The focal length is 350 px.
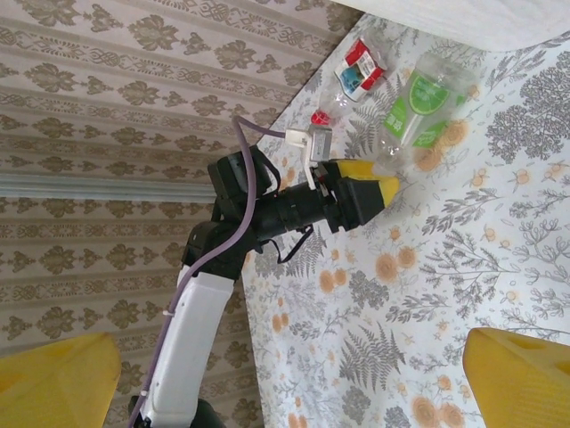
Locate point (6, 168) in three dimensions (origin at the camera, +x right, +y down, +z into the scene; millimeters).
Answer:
(-626, -102, 766)

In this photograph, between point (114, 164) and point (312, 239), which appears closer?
point (312, 239)

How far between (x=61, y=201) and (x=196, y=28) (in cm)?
57.9

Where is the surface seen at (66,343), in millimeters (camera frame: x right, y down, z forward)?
(-53, 31, 82)

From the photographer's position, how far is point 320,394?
644 millimetres

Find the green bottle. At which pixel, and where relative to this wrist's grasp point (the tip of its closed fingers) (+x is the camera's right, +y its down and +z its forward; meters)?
(419,108), offset (0.151, -0.158, 0.308)

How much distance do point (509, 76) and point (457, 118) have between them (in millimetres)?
68

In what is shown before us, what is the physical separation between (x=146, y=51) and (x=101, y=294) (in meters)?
0.565

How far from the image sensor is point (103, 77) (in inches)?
23.19

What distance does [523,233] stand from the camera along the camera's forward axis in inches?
14.02

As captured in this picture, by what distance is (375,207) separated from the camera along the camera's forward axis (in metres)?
0.422

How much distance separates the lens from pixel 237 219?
0.427 meters

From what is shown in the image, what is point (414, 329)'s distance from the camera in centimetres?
46.9

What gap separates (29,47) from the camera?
511mm

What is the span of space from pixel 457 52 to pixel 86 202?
2.846ft

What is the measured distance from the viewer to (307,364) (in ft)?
2.225

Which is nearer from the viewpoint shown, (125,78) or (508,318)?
(508,318)

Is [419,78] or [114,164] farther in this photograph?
[114,164]
